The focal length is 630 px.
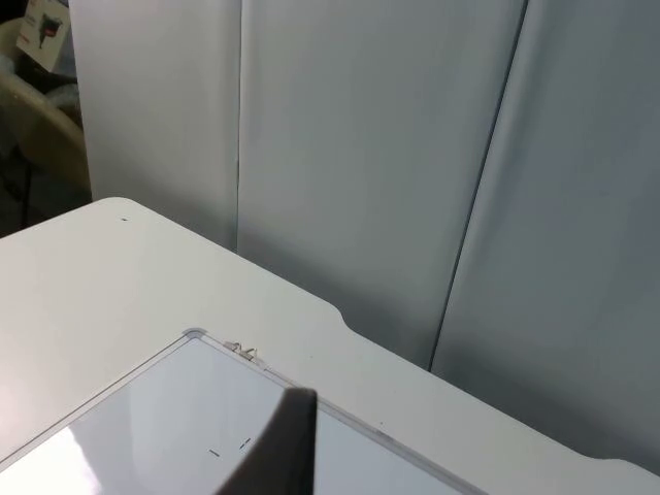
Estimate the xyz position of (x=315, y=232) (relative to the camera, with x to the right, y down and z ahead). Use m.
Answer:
(-0.021, -0.050, 0.951)

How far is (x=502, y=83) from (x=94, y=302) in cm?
59.4

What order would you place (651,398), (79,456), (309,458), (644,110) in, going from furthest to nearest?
1. (651,398)
2. (79,456)
3. (644,110)
4. (309,458)

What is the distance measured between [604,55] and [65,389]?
67.3cm

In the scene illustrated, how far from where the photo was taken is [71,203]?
2.141m

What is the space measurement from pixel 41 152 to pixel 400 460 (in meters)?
1.730

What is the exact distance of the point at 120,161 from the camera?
1193 millimetres

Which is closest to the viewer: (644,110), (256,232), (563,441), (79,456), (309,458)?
(309,458)

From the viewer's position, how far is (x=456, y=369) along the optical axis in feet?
2.890

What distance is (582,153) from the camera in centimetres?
65.0

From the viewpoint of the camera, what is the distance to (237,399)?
0.741 meters

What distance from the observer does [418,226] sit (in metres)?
0.820

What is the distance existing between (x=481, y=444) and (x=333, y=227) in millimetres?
365

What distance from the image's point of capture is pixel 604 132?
0.628 m

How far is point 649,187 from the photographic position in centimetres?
62.6

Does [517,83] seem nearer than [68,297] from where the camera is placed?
Yes

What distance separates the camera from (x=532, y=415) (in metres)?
0.833

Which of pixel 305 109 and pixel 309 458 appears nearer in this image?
pixel 309 458

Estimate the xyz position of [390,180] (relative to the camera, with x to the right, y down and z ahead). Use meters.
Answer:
(0.080, -0.111, 0.818)

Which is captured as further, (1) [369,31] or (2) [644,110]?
(1) [369,31]

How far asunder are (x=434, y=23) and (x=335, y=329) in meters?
0.417

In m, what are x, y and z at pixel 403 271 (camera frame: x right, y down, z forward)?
(0.104, 0.008, 0.869)

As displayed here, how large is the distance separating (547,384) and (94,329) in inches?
22.99
